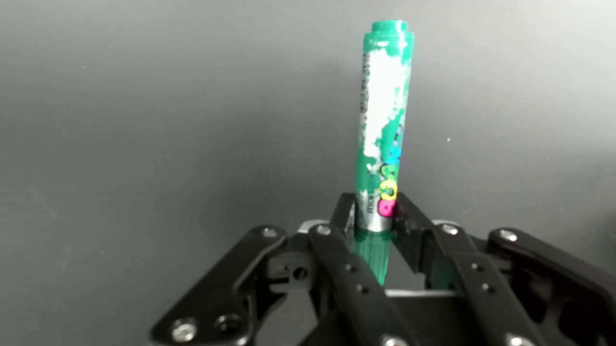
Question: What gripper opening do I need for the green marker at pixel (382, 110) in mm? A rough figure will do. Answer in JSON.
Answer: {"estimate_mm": 17}

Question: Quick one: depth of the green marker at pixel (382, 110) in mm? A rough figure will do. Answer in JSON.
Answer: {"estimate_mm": 139}

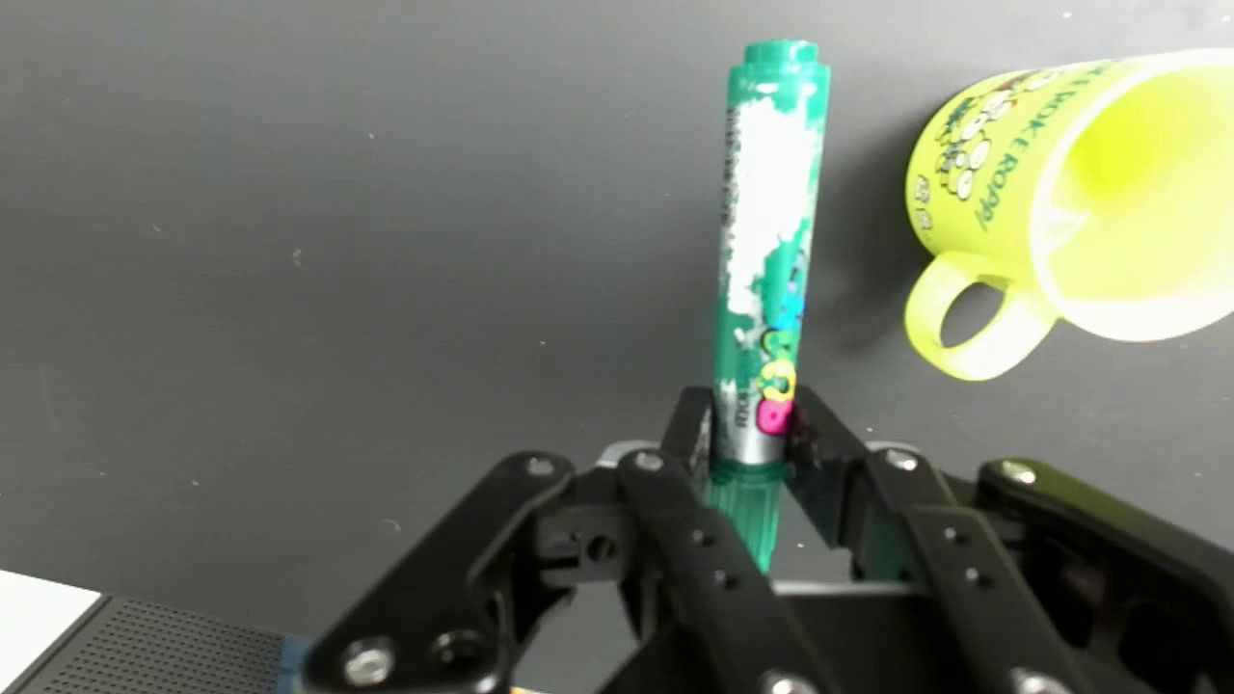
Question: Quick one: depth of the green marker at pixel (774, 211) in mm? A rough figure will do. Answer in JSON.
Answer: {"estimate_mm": 138}

